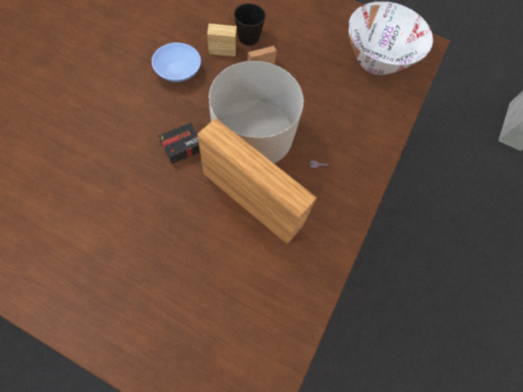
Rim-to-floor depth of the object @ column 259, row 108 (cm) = 13.1
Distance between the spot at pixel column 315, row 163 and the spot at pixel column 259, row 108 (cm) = 20.5
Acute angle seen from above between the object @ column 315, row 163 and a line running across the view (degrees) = 1
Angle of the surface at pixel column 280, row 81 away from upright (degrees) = 1
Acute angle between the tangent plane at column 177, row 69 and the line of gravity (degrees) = 90
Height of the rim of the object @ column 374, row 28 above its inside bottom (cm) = 9.6
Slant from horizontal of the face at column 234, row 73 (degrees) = 90
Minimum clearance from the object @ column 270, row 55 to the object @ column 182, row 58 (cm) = 12.2
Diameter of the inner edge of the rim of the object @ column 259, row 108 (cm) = 19.8
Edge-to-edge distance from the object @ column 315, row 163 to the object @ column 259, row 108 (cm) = 5.8
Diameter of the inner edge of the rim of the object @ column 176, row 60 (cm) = 11.6
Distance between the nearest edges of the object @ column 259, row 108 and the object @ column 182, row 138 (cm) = 3.1
